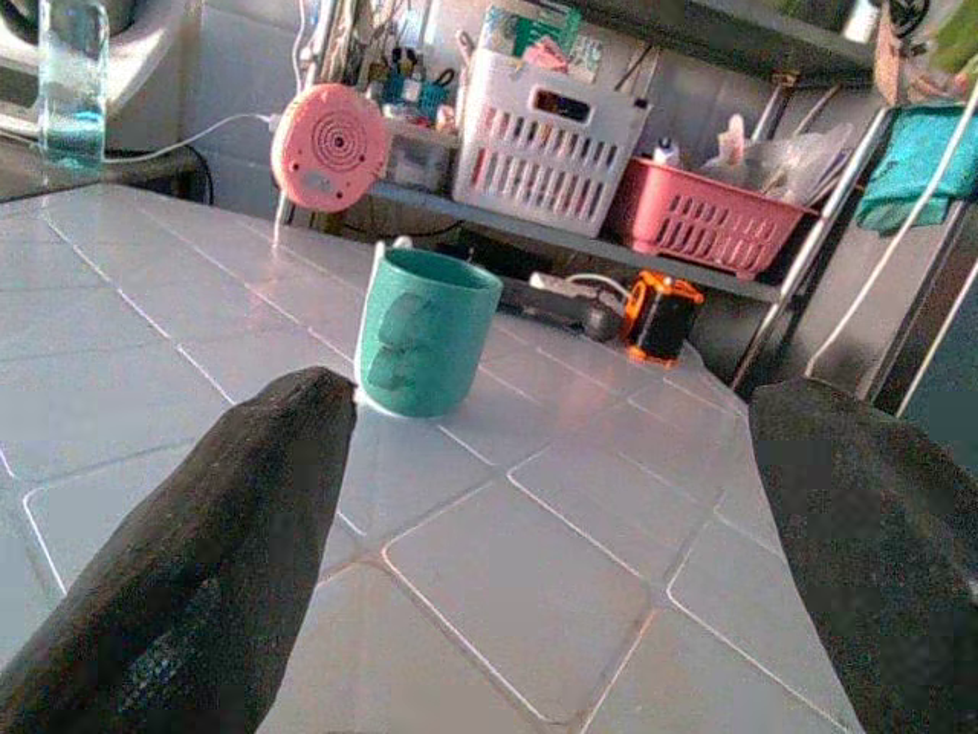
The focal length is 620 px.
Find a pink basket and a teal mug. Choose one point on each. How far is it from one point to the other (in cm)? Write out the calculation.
Pink basket: pixel (674, 213), depth ~ 87.3 cm
Teal mug: pixel (430, 306), depth ~ 35.5 cm
Gap in the image plane ~ 34.4 cm
Depth gap = 87.3 - 35.5 = 51.8 cm
Straight-line distance = sqrt(gap in the image plane**2 + depth gap**2) = sqrt(34.4**2 + 51.8**2) = 62.2 cm
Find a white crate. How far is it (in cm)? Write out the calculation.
Position in the image: (535, 164)
Edges: (465, 123), (622, 172)
Size in pixels = sqrt((622 - 465)**2 + (172 - 123)**2) = 164 px
True size ~ 22.4 cm
Distance = focal length * true size / size in pixels = 620 * 22.4 / 164 = 84.7 cm
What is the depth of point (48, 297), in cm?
41.7
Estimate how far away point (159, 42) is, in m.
0.878
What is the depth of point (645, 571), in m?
0.315
